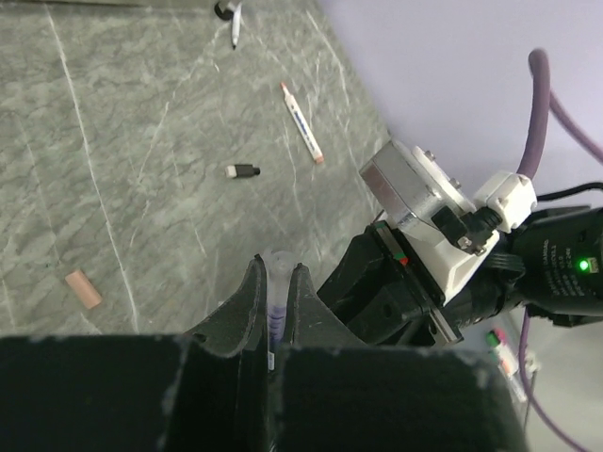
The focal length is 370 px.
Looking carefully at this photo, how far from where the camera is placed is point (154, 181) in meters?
0.341

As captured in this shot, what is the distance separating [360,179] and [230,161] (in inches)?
8.69

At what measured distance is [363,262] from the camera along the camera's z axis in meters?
0.202

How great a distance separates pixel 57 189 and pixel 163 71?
16.1 centimetres

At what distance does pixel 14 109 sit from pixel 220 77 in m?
0.203

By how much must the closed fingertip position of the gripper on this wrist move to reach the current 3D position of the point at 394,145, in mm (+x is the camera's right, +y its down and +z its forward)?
(48, -55, 15)

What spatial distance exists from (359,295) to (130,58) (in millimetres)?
313

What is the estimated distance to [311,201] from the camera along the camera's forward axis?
0.472m

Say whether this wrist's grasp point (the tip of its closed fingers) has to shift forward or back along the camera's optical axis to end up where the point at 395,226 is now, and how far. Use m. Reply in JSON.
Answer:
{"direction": "forward", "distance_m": 0.063}

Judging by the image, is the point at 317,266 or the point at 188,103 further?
the point at 317,266

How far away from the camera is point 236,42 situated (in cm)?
43.5

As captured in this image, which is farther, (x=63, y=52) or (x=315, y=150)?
(x=315, y=150)

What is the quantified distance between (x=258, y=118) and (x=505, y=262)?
323 millimetres

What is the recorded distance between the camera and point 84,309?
0.283 meters

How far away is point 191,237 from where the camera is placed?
13.93 inches

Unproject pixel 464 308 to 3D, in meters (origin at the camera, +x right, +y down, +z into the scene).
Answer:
(0.097, 0.047, 0.217)

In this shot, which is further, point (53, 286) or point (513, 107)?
point (513, 107)

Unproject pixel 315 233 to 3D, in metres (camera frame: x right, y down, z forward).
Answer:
(0.019, 0.006, 0.464)

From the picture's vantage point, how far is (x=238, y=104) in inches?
16.76

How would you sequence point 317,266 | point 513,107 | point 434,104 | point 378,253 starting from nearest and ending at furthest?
1. point 378,253
2. point 317,266
3. point 513,107
4. point 434,104

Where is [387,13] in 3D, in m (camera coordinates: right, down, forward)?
(0.138, -0.338, 0.575)

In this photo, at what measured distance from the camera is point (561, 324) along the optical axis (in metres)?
0.264

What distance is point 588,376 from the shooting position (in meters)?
0.844

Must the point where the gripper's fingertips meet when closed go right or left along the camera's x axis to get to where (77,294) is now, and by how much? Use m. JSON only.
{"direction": "left", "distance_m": 0.164}

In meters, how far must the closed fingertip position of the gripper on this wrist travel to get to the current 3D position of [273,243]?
0.269

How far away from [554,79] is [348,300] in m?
0.502

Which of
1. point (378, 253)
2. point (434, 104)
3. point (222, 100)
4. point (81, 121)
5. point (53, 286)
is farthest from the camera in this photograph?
point (434, 104)
